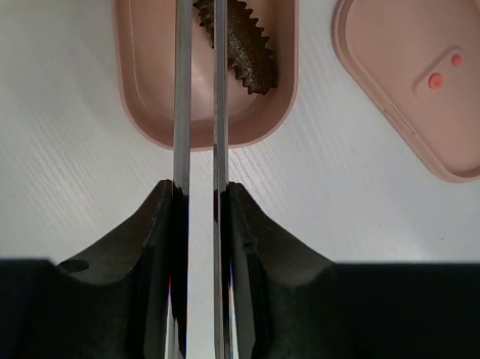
Q: Would you say the lid at (438,61) is left or right of the gripper?
1: right
2: left
A: 1
Q: Along the approach vector, what's the offset from the TCP to the pink lunch box at (151,97)?
1: 18 cm
2: 10 cm
3: 50 cm
4: 30 cm
A: 2
Q: What lateral offset separates the pink lunch box at (151,97) from the gripper's fingertips?
1: left 4 cm
2: right 4 cm
A: 1
